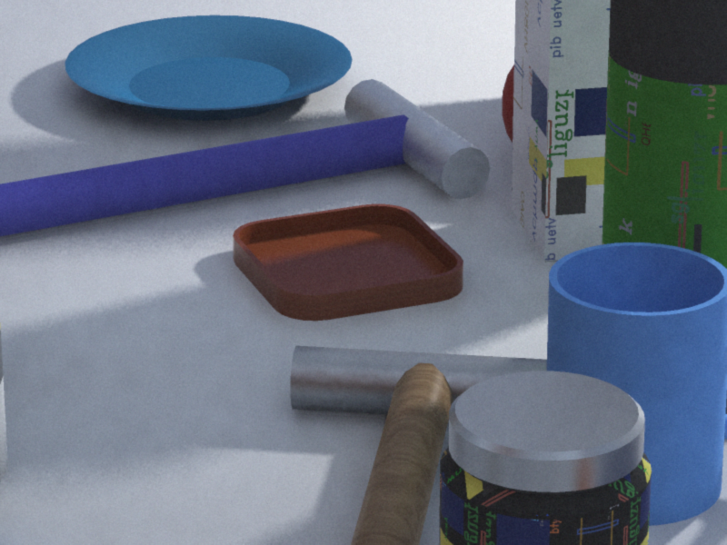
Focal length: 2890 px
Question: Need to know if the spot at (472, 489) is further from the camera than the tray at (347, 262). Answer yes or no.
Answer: No

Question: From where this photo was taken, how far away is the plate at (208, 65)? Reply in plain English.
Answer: From the lens, the plate at (208, 65) is about 5.2 feet away.

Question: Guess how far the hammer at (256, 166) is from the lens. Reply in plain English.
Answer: Relative to the camera, the hammer at (256, 166) sits at a depth of 4.6 feet.

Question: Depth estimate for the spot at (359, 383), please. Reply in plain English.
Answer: In camera coordinates, the spot at (359, 383) has a depth of 3.9 feet.

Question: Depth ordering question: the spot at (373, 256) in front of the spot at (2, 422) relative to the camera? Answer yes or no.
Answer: No

